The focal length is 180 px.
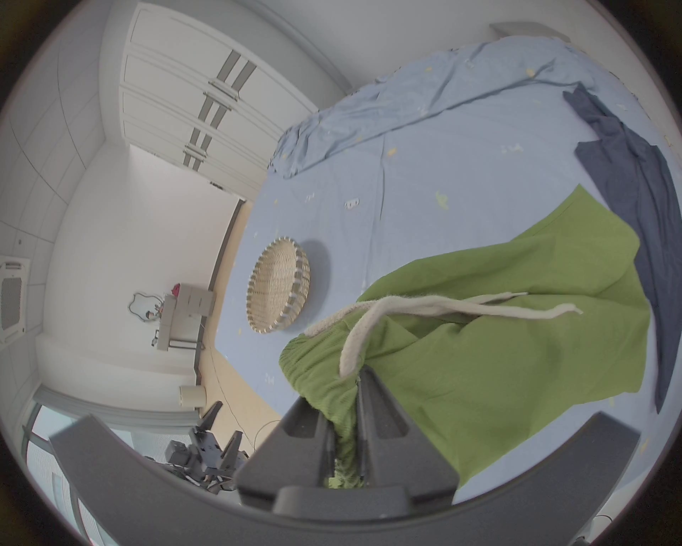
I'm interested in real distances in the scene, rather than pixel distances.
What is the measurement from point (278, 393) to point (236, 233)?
10.215ft

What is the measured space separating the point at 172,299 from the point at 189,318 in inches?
18.60

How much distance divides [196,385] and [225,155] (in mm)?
3085

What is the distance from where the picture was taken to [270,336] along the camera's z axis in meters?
0.540

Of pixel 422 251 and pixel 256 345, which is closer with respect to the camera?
pixel 422 251

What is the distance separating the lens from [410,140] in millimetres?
421

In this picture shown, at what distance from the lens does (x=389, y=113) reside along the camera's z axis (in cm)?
46.9

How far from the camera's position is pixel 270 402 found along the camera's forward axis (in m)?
0.453

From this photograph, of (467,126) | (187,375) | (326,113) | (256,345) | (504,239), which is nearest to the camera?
(504,239)

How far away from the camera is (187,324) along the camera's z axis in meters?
2.332

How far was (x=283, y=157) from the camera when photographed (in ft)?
2.844

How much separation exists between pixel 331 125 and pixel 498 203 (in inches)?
27.30

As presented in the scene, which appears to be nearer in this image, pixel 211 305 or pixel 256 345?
pixel 256 345

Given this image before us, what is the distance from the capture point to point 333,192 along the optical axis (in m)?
0.561

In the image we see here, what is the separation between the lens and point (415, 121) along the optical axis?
16.59 inches

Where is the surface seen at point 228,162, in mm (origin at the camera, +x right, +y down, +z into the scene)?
(-1055, -1044, 1424)

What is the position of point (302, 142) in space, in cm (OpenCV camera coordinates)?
(-17.9, -63.0, 76.8)

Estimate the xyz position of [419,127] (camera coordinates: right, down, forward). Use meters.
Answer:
(0.227, -0.413, 0.412)

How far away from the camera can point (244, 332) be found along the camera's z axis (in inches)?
26.10

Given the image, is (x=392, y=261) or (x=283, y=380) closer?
(x=392, y=261)

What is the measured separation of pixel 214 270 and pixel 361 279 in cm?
311.9

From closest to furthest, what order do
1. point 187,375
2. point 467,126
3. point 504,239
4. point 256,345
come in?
point 504,239
point 467,126
point 256,345
point 187,375

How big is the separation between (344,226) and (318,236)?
0.315 ft
